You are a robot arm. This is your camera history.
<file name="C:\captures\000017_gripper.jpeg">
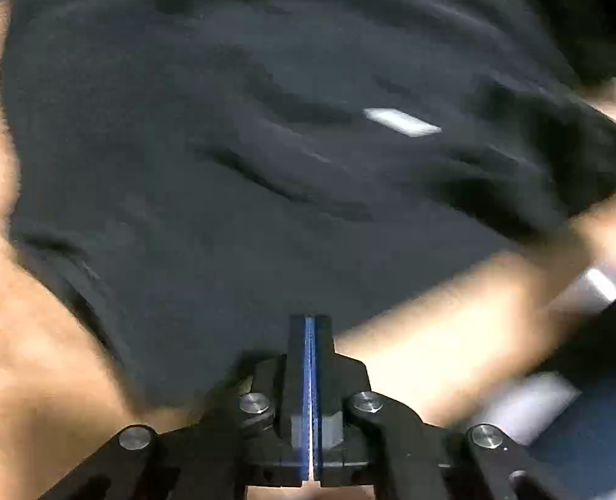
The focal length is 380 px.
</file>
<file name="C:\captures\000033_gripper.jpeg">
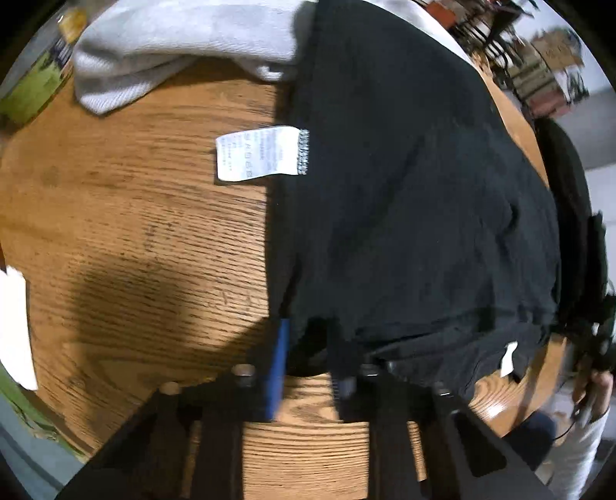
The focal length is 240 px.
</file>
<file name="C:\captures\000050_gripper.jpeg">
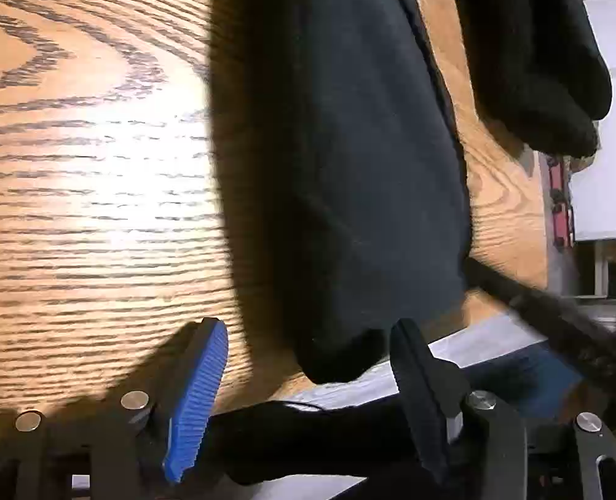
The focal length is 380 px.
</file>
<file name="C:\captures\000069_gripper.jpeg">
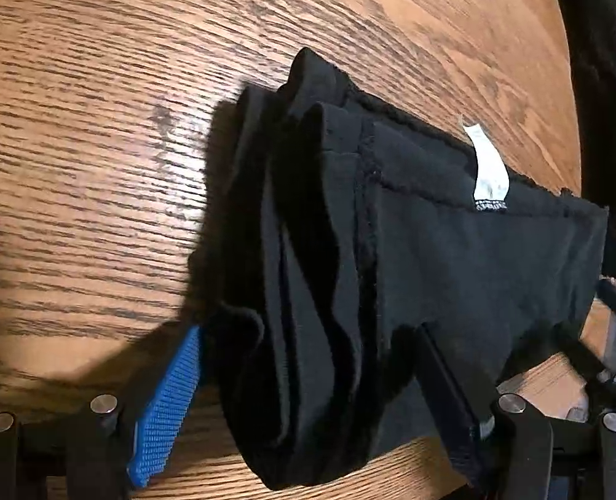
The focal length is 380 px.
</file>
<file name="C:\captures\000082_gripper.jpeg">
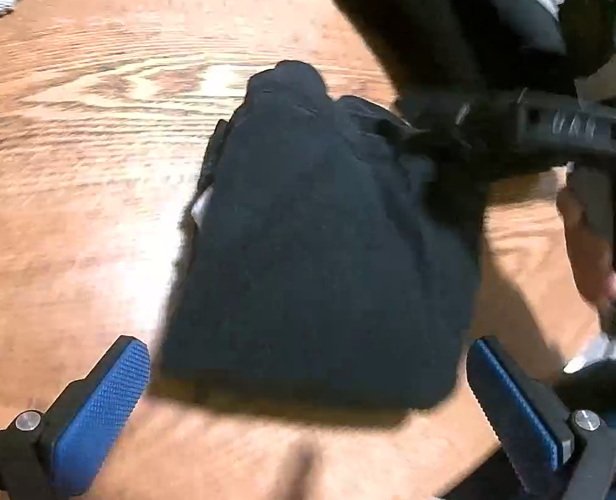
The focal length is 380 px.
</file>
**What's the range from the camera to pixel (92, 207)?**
16 cm, roughly.

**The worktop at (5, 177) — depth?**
The worktop at (5, 177) sits about 14 cm away.

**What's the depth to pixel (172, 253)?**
It's roughly 17 cm from the lens.

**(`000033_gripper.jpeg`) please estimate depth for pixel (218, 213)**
It's 11 cm away.

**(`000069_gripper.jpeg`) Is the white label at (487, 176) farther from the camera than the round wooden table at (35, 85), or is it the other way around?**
The white label is further.

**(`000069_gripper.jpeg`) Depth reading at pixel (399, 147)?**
The camera is 12 cm from pixel (399, 147).

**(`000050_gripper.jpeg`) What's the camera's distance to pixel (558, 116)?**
It's about 30 cm away.

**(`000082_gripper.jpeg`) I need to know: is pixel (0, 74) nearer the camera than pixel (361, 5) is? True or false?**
true

